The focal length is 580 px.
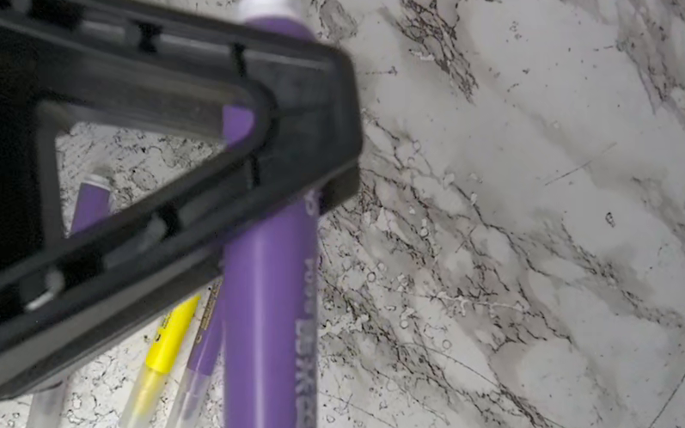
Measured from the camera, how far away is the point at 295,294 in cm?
8.6

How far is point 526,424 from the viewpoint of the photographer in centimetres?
35.7

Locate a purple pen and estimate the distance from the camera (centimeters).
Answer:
(266, 385), 8.2 centimeters

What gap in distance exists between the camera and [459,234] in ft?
1.17

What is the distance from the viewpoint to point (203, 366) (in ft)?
1.00

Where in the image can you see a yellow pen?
(156, 363)

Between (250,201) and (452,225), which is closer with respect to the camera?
(250,201)

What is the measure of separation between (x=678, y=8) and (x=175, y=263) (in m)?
0.42

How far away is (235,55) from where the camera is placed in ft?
0.28

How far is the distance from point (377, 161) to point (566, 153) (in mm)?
120

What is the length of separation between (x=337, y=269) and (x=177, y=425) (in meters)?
0.12

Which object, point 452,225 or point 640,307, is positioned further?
point 640,307

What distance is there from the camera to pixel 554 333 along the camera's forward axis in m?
0.37

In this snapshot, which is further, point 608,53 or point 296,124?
point 608,53

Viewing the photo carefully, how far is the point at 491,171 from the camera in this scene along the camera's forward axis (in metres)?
0.37

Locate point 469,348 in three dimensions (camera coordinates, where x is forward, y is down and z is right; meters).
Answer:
(0.352, 0.077, 0.075)

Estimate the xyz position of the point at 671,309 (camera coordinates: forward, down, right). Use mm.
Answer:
(387, 60, 206)

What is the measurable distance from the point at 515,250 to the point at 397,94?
113 millimetres

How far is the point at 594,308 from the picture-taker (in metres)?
0.37
